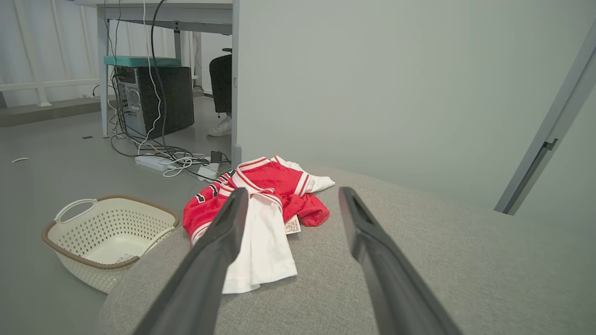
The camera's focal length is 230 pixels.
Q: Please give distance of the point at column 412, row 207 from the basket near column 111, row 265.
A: Approximately 639 millimeters
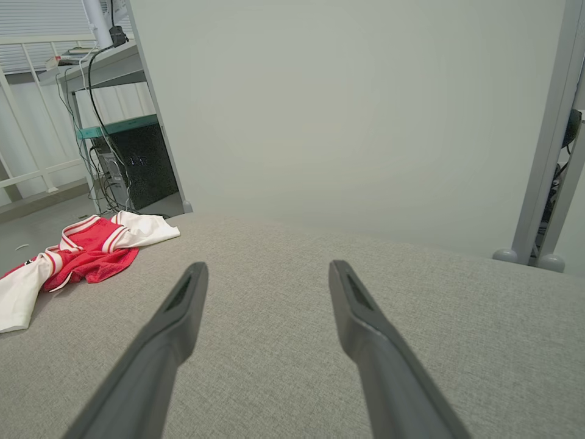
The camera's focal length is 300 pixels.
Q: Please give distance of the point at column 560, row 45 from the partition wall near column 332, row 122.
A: Approximately 378 millimeters
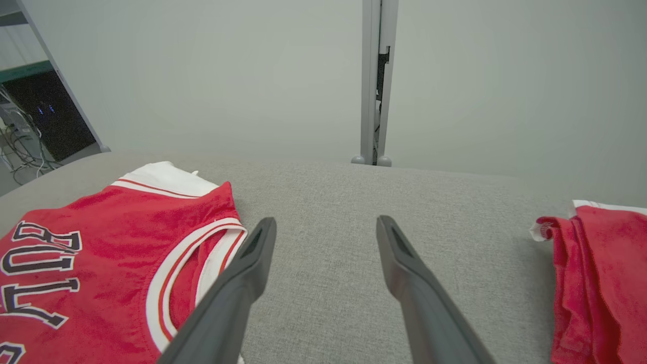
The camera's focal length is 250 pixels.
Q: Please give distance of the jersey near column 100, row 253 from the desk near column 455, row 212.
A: Approximately 360 millimeters
